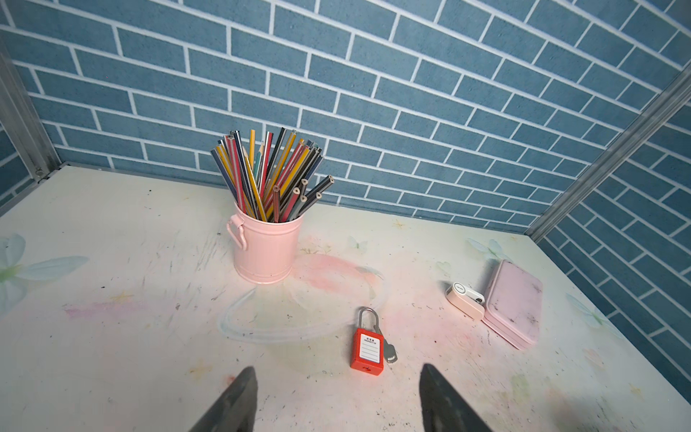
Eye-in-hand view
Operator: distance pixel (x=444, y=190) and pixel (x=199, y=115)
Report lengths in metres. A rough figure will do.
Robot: My estimate is 0.57 m.
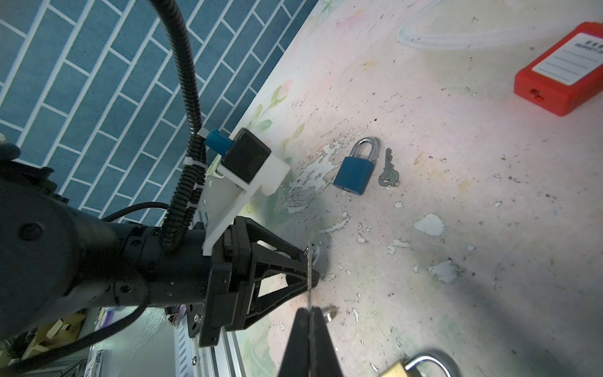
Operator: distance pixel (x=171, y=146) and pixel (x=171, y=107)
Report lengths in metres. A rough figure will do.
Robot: My estimate is 0.09 m.
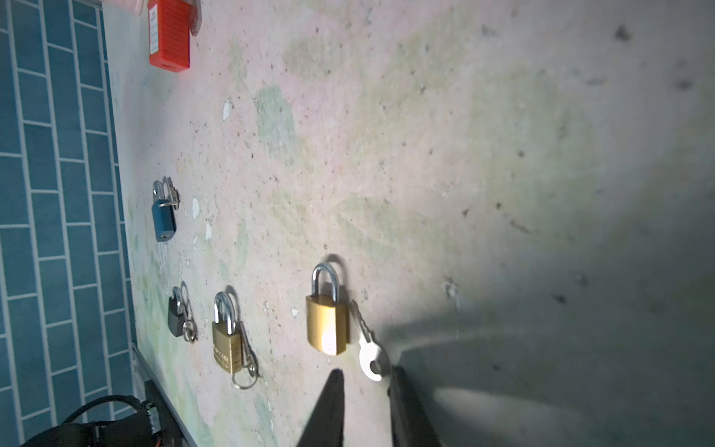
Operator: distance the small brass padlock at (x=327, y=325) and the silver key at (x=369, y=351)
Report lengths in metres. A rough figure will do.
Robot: My estimate is 0.02 m.
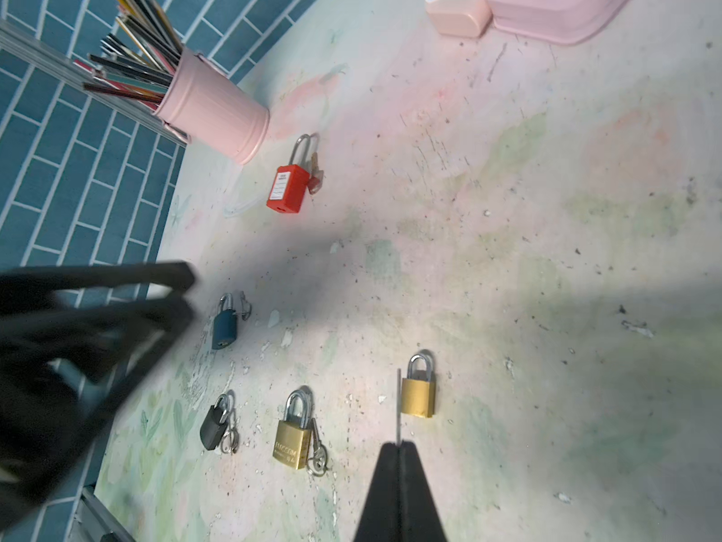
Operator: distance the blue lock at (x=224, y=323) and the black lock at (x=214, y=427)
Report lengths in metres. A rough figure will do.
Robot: My estimate is 0.10 m.
